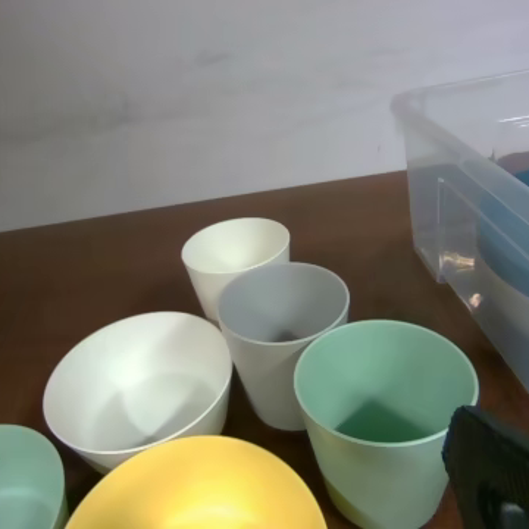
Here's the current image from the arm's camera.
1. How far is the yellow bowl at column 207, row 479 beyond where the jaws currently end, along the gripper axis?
10.0 cm
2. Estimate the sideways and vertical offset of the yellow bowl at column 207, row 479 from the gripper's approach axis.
Left by 0.8 cm, down by 13.4 cm
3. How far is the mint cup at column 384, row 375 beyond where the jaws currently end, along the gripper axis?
13.2 cm
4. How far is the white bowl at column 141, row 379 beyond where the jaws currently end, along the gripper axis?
21.2 cm
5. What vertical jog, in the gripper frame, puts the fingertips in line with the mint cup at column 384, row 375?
Down by 9.2 cm
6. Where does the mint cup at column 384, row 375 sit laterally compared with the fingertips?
Right by 8.6 cm
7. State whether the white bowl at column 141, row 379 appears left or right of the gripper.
Left
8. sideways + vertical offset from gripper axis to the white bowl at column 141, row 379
Left by 6.1 cm, down by 16.1 cm
